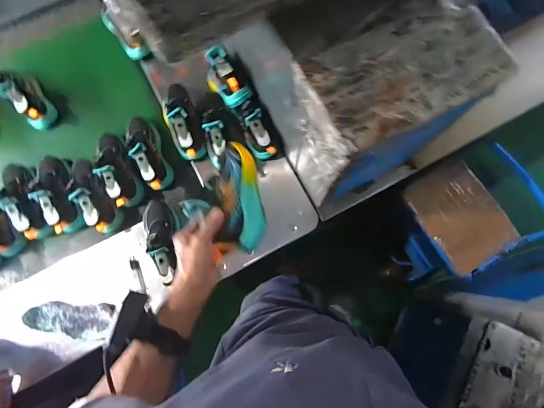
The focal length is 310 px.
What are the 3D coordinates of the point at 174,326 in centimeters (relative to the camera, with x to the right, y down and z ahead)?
(-12.8, 16.2, 41.0)

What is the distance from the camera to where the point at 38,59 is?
91.0cm

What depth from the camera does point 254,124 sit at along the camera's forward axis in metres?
0.772

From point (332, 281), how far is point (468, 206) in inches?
29.37

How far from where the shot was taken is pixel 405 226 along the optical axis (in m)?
1.319

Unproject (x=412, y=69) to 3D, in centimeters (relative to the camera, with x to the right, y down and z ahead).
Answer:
(21.3, -20.2, 45.3)

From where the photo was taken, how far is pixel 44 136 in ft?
3.222

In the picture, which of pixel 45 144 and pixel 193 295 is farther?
pixel 45 144

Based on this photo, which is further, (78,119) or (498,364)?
(78,119)

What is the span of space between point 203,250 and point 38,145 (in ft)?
2.807

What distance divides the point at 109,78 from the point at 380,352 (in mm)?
1046

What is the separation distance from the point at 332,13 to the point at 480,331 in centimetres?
73.5

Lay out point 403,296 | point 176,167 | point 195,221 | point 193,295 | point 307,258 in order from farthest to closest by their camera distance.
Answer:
point 307,258, point 403,296, point 176,167, point 195,221, point 193,295

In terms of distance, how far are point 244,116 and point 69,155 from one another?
620 millimetres

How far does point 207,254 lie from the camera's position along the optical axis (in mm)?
452

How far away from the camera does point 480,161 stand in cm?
172.5

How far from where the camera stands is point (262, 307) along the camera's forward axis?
61.0 centimetres

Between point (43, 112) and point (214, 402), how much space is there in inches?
38.78

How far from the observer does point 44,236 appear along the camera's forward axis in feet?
2.672

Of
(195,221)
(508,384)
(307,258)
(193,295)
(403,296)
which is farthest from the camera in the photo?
(307,258)

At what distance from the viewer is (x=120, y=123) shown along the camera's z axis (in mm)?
1026

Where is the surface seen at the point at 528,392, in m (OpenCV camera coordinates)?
(0.527, 0.386, 0.605)

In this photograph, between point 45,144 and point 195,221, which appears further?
point 45,144
